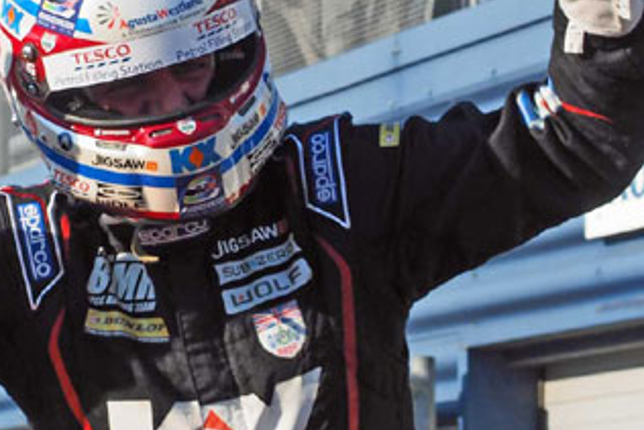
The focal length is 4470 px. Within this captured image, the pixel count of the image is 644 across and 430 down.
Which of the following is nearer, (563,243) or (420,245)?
(420,245)

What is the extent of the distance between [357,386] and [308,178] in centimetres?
40

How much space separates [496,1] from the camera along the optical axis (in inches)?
647

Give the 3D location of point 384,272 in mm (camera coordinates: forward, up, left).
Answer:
(7502, -96, -104)

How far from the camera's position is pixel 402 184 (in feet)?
24.5

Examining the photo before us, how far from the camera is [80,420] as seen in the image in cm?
756

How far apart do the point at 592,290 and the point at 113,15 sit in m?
8.20

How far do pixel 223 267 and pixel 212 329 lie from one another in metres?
0.16

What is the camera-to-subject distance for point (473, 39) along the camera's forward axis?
54.6 feet

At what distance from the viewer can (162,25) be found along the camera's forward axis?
24.4ft

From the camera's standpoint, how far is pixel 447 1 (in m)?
17.2

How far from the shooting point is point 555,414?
54.7ft

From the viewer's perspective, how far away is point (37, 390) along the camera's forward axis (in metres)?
7.68

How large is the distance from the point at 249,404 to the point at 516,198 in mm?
554

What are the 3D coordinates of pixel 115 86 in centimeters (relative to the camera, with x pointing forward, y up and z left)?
(766, 22, 35)

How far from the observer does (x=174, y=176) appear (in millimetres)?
7418

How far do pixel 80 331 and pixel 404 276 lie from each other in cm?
56

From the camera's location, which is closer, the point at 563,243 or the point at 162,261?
the point at 162,261

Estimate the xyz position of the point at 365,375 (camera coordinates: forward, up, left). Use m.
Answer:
(7.38, -0.27, -0.07)

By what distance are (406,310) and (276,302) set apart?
0.30m
